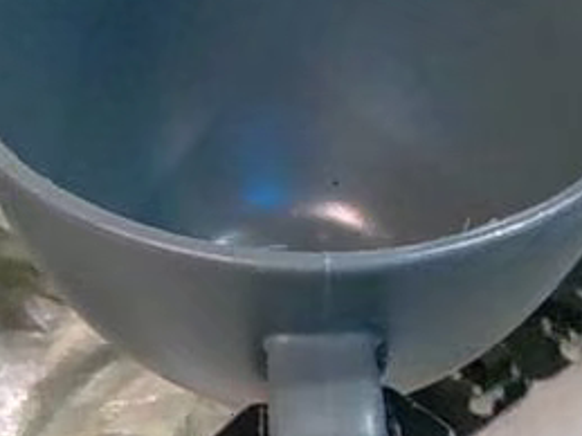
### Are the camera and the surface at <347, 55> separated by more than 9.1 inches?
no

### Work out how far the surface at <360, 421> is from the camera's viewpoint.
3.5 inches

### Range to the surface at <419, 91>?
6.6 inches

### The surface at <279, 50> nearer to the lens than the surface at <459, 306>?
no

